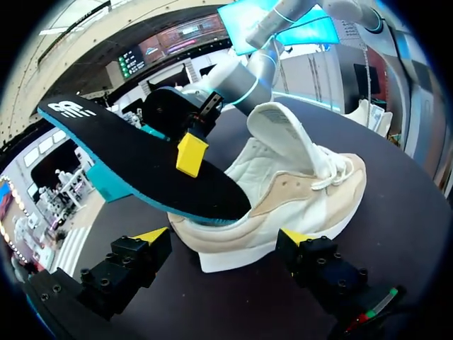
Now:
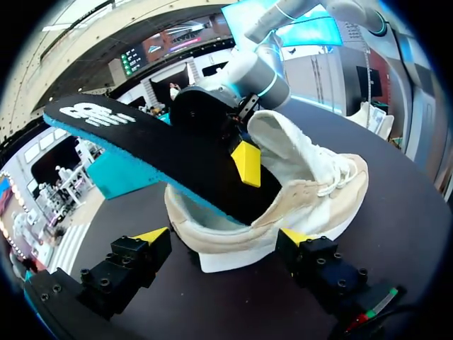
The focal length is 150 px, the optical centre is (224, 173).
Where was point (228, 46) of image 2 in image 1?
[225, 46]
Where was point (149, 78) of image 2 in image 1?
[147, 80]
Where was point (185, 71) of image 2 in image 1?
[183, 73]
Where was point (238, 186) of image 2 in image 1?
moved
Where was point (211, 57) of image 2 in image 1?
[208, 58]
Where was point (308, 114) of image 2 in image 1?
[306, 113]
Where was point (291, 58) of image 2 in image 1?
[289, 57]
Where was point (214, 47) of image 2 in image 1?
[211, 47]
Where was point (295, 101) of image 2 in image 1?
[293, 100]
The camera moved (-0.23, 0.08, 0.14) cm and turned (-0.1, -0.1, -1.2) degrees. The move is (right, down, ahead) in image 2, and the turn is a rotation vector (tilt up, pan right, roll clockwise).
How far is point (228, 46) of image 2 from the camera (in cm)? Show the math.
Match in image 1: (225, 46)
Lens distortion: too large to triangulate
Depth ≈ 477.8 cm
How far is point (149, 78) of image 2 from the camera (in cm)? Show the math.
Match in image 1: (147, 80)
Lens distortion: too large to triangulate
Depth ≈ 527.3 cm
